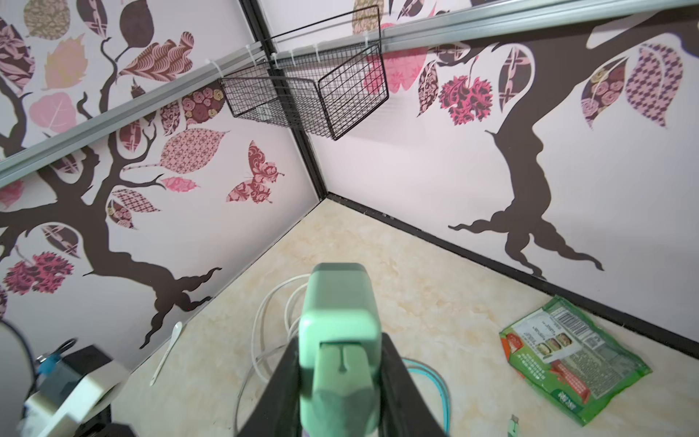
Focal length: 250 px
Q1. closest to cam between the light green plug @ (340, 299) and the snack packet @ (574, 363)?
A1. the light green plug

Q2. How far away from the viewer does the spot at (359, 181) sit, in m?
A2. 0.730m

Q3. How far is the spot at (533, 221) from where the picture was taken, in m?
A3. 0.442m

Q4. I'm wondering how far the snack packet @ (574, 363) is from the spot at (533, 221). Answer in m.
A4. 0.207m

Q5. Assess if the spot at (183, 39) is at a larger distance from the camera than the spot at (452, 377). (Y/N)
A5. Y

Q6. How far away does the spot at (110, 34) sit from the point where this was shot, in m?
A6. 0.452m

Q7. Does the spot at (249, 304) lie farther from the camera than the spot at (538, 266)? (Y/N)
A7. Y

